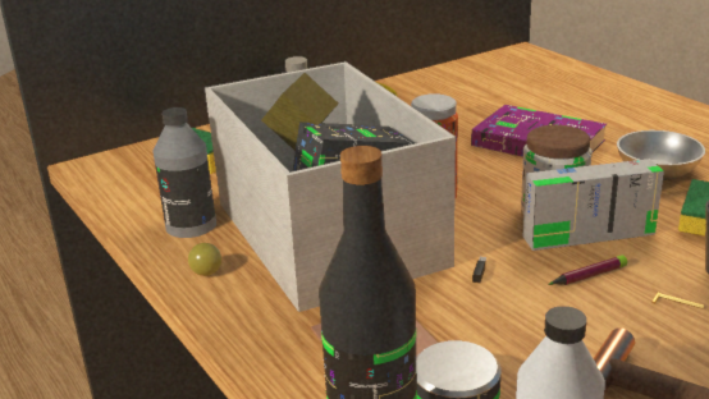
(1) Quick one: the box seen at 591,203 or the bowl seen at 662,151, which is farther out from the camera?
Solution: The bowl
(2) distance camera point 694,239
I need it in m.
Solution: 1.101 meters
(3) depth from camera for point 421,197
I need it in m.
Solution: 1.006 meters
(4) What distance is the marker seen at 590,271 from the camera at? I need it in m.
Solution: 1.027 meters
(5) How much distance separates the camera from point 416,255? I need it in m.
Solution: 1.037 meters
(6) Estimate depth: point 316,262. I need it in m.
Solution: 0.982 meters
